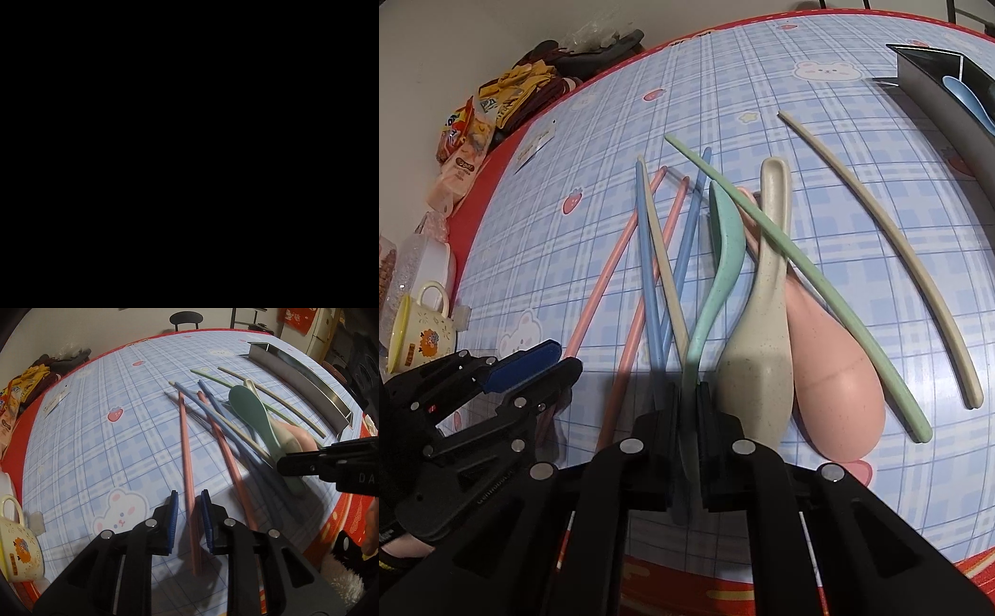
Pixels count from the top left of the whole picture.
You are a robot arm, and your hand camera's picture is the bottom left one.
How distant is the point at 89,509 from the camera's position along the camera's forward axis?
0.399 ft

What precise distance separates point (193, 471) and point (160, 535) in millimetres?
78

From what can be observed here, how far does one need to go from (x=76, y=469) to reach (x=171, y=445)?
12.6cm

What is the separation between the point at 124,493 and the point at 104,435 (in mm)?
84

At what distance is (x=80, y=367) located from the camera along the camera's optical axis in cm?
29.6

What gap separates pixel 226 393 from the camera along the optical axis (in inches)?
7.65

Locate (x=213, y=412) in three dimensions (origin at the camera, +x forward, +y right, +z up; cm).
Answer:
(16.4, 2.8, 5.6)

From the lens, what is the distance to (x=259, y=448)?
0.142m

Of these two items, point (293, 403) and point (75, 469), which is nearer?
point (75, 469)

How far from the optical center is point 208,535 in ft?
0.250

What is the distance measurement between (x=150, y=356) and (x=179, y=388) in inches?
6.99

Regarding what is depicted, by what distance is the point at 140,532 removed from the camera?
70 mm

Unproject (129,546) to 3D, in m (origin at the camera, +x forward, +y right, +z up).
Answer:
(0.058, -0.029, -0.043)

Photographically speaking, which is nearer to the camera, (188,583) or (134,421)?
(188,583)

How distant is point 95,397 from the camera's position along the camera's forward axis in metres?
0.203

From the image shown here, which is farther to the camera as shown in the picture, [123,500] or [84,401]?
[84,401]

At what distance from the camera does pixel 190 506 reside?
12.5 cm
